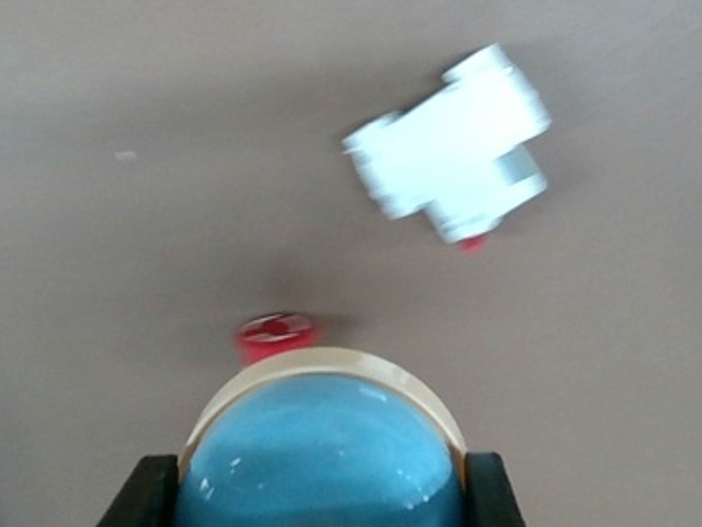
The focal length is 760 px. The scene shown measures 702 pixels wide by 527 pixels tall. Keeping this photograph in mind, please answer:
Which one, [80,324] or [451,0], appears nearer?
[451,0]

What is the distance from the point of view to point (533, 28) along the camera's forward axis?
0.339m

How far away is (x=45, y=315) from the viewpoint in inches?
16.28

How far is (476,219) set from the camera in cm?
33.3

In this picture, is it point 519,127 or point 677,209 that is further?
point 677,209

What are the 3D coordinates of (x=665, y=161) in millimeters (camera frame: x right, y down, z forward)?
(148, -48, 347)

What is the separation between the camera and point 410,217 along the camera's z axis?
37.2cm

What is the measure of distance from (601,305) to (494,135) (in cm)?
10.9

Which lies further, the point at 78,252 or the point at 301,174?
the point at 78,252

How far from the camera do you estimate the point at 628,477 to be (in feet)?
1.288

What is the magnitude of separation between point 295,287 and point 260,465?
0.841ft

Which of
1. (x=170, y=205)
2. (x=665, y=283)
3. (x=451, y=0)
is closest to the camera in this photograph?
(x=451, y=0)

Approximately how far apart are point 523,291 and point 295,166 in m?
0.129

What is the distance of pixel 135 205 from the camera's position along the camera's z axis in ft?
1.277

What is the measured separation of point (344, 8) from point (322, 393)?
25.0 centimetres

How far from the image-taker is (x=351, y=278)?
1.261 feet

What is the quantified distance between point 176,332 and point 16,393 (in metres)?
0.103

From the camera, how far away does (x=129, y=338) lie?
0.410 m

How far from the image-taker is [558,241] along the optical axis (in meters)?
0.365

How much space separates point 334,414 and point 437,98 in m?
0.210

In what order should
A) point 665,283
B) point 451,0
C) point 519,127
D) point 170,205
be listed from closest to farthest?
point 519,127, point 451,0, point 665,283, point 170,205

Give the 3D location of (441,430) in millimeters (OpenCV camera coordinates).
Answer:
(18, 33, 150)

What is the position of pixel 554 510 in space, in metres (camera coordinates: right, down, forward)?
(0.108, 0.130, 0.403)
